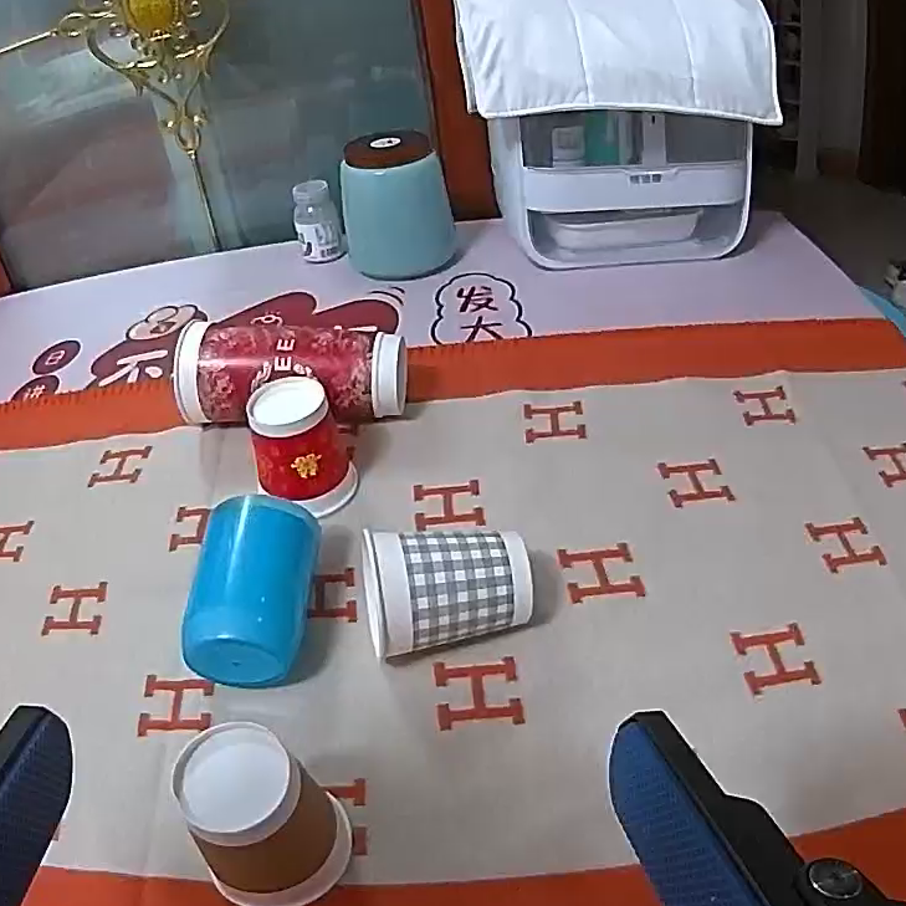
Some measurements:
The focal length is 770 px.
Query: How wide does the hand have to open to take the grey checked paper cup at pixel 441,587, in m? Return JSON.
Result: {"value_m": 0.068}
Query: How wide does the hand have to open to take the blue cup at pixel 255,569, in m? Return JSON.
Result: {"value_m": 0.071}
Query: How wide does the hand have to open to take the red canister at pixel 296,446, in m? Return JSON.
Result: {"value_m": 0.061}
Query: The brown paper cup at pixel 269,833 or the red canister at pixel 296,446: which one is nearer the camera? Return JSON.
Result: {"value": "brown paper cup"}
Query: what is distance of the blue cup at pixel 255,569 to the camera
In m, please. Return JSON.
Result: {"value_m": 0.462}
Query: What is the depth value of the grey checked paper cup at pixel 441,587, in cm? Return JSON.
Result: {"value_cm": 42.6}
